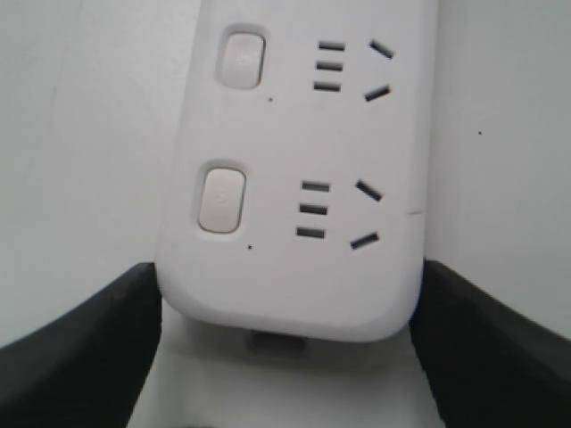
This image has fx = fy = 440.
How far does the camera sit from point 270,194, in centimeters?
11.1 centimeters

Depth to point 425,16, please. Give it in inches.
4.9 inches

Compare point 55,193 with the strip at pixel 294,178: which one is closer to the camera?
the strip at pixel 294,178

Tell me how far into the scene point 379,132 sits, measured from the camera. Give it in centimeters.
11.5 centimeters

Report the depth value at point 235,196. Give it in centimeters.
11.2 centimeters

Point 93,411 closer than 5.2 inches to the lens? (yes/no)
yes

